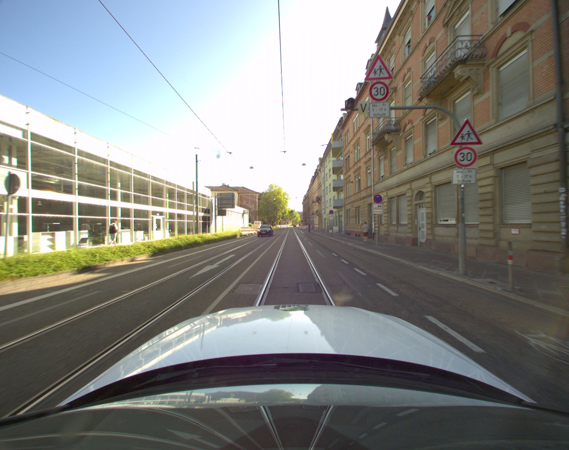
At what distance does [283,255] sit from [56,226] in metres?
37.2

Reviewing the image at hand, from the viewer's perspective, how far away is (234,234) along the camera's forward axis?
1103 inches

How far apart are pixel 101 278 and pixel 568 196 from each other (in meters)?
13.1

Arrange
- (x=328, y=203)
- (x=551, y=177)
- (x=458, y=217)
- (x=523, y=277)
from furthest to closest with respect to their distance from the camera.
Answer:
(x=328, y=203)
(x=458, y=217)
(x=551, y=177)
(x=523, y=277)

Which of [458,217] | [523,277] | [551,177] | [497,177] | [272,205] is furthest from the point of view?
[272,205]

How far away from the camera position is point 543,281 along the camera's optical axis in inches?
205

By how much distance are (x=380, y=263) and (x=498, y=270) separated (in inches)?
132

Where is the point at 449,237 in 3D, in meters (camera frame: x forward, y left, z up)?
(10.15, -7.65, -0.63)

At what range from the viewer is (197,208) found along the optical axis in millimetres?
27575

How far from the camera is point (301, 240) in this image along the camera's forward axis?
66.1ft

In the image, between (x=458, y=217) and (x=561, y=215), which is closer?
(x=561, y=215)

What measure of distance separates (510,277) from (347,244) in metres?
11.5

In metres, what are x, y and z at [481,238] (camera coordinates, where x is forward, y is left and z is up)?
(8.32, -7.56, -0.58)

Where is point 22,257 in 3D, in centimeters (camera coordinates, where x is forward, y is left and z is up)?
(616, 770, -96)

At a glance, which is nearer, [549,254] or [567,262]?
[567,262]

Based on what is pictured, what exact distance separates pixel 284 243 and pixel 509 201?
13299 mm

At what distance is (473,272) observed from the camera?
6317mm

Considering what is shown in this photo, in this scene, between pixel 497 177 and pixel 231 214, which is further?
pixel 231 214

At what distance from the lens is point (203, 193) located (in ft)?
100

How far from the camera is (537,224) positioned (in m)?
6.44

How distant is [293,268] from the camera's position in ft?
24.7

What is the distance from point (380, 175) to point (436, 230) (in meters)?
8.21

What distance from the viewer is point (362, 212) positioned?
22.2 meters
